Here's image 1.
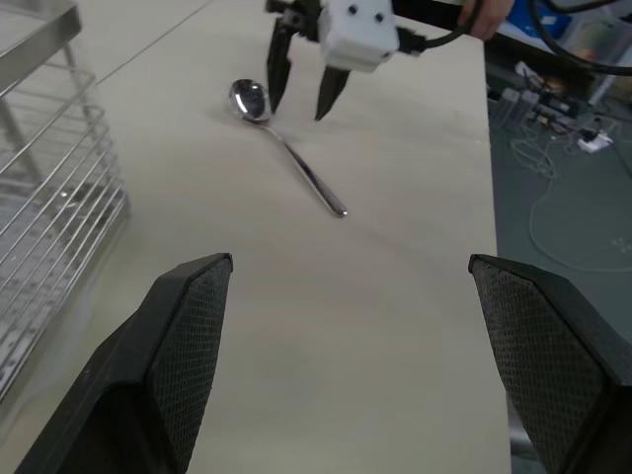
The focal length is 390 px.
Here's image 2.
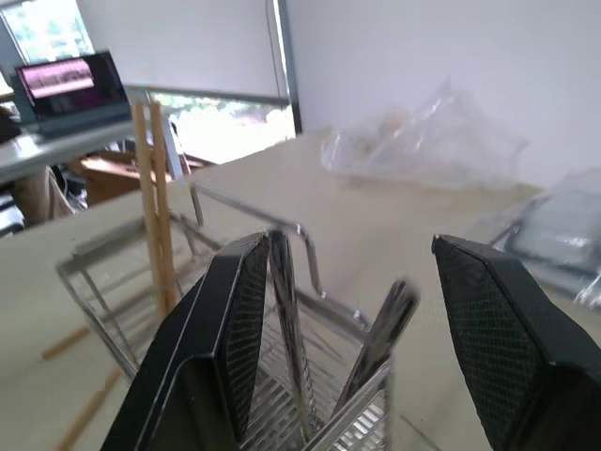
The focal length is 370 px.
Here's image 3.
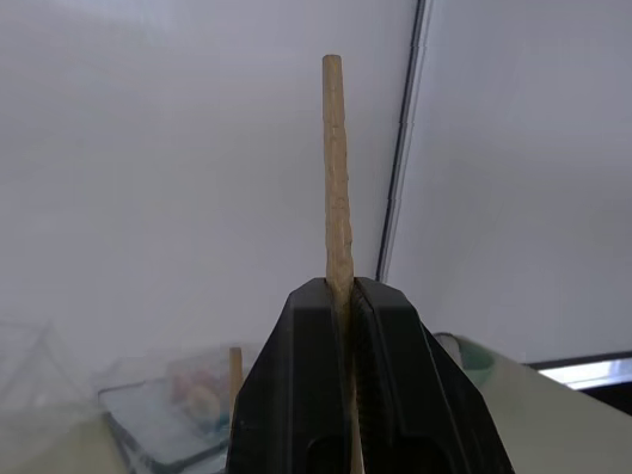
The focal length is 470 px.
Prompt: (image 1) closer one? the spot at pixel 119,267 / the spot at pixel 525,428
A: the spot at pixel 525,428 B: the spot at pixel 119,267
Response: A: the spot at pixel 525,428

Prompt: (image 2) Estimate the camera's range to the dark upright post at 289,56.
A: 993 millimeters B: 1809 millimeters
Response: A: 993 millimeters

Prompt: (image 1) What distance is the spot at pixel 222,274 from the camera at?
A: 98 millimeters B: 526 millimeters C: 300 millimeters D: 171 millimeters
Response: A: 98 millimeters

